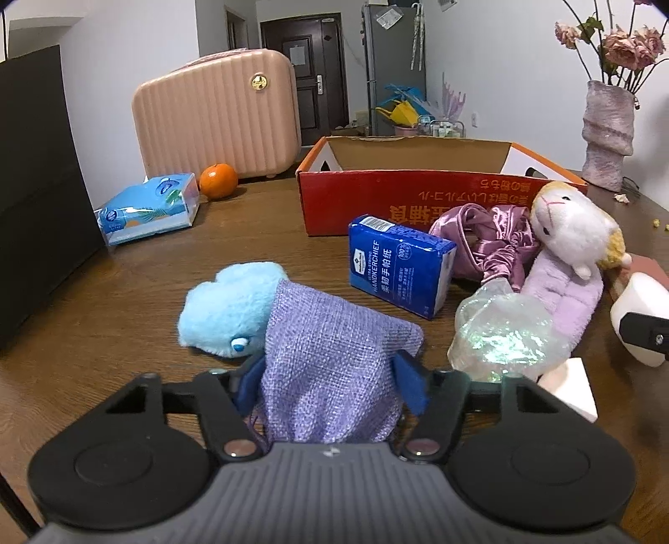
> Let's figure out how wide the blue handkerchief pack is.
~7.6 centimetres.
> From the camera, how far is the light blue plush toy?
~18.1 centimetres.
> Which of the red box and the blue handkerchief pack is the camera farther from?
The red box.
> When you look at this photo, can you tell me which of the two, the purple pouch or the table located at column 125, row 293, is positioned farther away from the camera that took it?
The table.
